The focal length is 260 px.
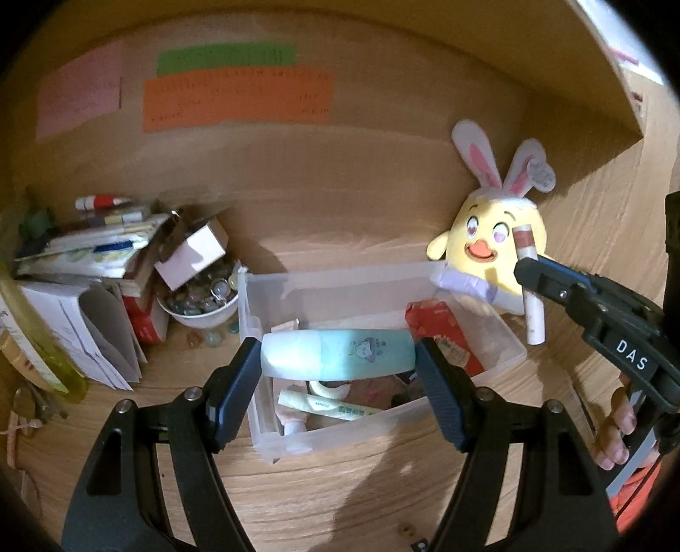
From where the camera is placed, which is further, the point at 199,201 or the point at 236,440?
the point at 199,201

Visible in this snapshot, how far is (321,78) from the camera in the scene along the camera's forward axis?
0.22 metres

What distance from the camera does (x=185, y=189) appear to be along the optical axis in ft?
0.81

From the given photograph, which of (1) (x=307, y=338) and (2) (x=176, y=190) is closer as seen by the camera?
(1) (x=307, y=338)

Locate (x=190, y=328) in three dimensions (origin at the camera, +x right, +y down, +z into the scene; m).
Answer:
(-0.178, 0.064, 0.269)

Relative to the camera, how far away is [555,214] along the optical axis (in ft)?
0.93

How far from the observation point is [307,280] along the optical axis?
0.27 m

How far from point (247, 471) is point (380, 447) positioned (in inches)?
4.71

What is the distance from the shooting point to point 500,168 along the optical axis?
34.8 centimetres

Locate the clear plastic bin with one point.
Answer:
(340, 280)

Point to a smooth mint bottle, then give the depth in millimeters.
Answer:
[338,355], 111 millimeters

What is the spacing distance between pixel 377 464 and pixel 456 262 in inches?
10.66

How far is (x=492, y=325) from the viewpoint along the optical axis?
9.97 inches

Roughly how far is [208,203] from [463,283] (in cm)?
32.1

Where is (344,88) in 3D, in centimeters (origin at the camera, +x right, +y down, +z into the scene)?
(0.5, -20.2, 23.2)

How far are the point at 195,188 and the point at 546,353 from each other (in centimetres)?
53.6

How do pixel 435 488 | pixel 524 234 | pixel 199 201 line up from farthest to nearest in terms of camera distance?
pixel 199 201
pixel 435 488
pixel 524 234

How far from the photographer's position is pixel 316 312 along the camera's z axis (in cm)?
30.0

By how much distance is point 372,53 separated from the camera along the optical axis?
0.686ft
